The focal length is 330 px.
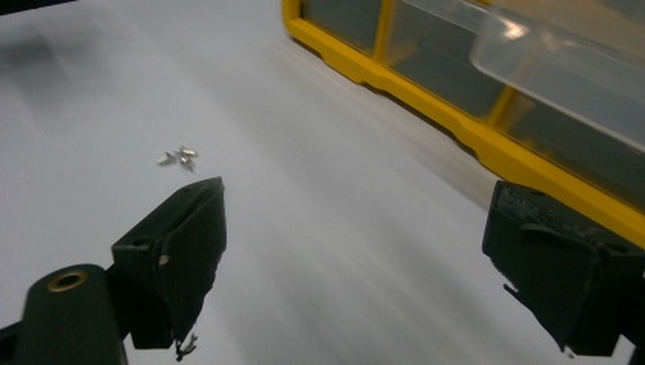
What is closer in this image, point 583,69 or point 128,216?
point 583,69

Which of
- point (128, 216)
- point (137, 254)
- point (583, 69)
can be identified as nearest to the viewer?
point (137, 254)

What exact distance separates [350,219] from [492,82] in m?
0.144

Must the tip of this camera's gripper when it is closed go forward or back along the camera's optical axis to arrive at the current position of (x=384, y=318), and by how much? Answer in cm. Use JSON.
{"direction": "forward", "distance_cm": 7.6}

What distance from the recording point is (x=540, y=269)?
0.245 feet

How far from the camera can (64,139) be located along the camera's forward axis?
0.900 ft

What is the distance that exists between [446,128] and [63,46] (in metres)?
0.424

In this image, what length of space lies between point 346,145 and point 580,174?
0.550 feet

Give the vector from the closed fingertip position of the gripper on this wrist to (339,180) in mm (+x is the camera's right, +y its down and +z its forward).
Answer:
(5, -8, 142)

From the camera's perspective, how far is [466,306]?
0.194 metres

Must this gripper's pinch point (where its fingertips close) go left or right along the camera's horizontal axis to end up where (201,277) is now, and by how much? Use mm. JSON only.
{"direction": "left", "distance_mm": 38}

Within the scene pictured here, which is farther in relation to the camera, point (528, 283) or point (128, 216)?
point (128, 216)

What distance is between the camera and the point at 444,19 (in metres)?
0.228

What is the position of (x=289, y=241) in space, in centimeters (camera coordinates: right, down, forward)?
(-2.1, 3.9, 21.9)

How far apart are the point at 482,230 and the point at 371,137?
11.5 centimetres

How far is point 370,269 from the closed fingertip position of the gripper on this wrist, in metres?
0.110

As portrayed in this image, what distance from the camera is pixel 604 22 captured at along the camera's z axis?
17.0 cm

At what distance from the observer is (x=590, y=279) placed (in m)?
0.063

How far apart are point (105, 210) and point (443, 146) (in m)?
0.264

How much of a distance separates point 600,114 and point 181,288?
8.93 inches

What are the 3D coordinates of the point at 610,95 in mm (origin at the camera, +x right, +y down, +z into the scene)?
(157, -47, 179)

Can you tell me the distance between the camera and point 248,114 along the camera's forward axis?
301 millimetres

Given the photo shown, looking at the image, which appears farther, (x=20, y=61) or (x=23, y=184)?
(x=20, y=61)

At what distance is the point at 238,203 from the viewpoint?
237 millimetres

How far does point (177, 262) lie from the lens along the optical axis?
0.069 m

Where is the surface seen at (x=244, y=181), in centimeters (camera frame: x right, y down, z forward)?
(-5.9, 0.0, 25.1)

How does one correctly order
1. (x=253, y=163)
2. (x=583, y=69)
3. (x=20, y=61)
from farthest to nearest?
(x=20, y=61) > (x=253, y=163) > (x=583, y=69)
